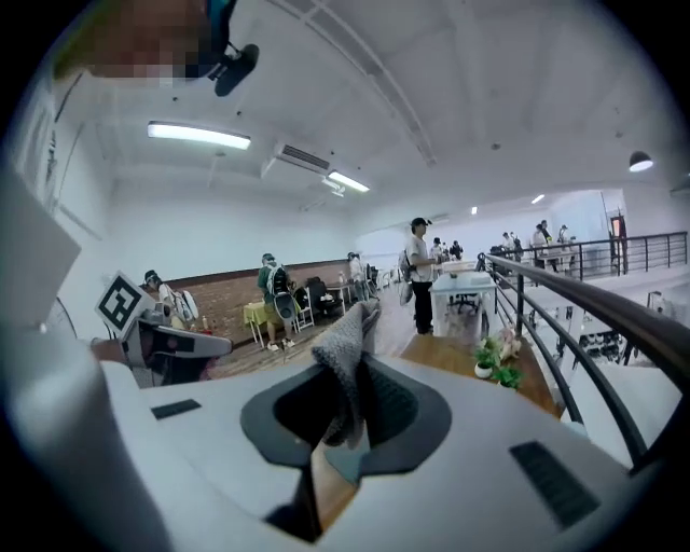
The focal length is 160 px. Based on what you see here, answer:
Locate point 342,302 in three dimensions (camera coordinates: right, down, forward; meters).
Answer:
(-0.194, 0.660, 3.548)

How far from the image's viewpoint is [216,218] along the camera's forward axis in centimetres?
229.2

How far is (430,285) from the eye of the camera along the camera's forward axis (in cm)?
210.8

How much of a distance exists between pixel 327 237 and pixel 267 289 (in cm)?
235.5

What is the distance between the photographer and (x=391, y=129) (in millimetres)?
2230

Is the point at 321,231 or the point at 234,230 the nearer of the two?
the point at 234,230

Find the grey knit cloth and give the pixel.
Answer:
(348, 343)

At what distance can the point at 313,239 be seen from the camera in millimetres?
3943

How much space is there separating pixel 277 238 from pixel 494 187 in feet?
15.79

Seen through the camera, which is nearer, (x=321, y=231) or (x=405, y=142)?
(x=405, y=142)

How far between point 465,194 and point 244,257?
15.706ft

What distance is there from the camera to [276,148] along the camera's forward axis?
5.748ft

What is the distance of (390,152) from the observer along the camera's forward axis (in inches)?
112.22

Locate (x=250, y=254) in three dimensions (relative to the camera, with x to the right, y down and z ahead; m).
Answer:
(-1.899, -0.331, 2.796)

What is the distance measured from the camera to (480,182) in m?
2.76

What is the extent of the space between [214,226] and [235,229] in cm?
38.8

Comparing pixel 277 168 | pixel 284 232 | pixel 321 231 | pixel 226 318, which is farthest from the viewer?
pixel 321 231

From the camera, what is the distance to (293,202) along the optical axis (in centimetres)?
353.6
